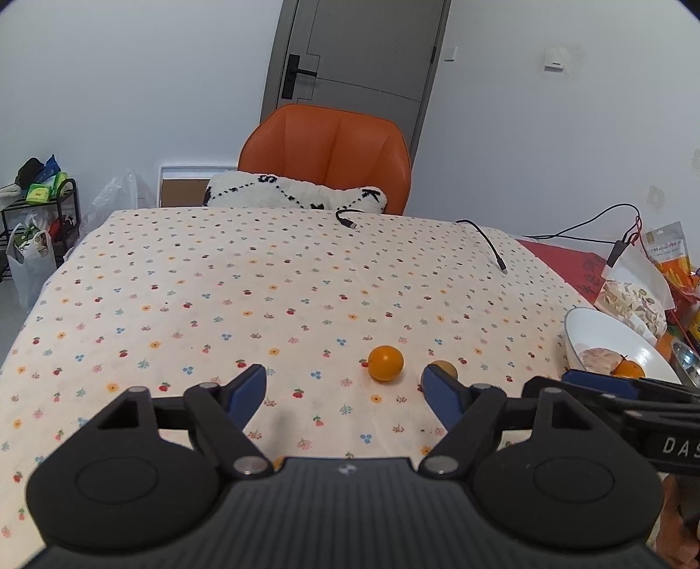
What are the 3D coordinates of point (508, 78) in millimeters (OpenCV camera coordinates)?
(674, -896, 1018)

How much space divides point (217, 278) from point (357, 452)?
0.203 m

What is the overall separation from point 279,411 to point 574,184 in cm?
111.6

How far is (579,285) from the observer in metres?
0.486

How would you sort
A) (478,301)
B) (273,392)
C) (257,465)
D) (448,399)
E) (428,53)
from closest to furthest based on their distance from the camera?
(257,465), (448,399), (273,392), (478,301), (428,53)

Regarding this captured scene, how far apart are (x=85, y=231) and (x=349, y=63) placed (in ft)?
5.058

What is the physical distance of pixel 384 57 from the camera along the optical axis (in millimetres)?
1366

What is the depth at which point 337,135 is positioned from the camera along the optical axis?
0.858m

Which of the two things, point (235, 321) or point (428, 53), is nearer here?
point (235, 321)

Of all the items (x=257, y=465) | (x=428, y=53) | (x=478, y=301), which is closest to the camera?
(x=257, y=465)

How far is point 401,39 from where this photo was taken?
4.335 ft

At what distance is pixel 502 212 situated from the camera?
117.5cm

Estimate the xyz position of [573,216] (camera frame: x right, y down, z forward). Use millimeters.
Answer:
(745, -251, 864)

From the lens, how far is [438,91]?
4.834ft

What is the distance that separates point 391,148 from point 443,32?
1.241 m

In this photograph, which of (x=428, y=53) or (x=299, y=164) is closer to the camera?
(x=299, y=164)

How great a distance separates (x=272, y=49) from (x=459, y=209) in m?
1.182

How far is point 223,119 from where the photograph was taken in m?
1.336

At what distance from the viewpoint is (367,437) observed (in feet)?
0.600

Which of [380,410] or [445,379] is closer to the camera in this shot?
[445,379]

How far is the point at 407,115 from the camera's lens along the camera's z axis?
62.81 inches

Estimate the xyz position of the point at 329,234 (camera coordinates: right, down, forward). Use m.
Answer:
(-0.023, -0.076, 0.424)

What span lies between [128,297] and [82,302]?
48mm
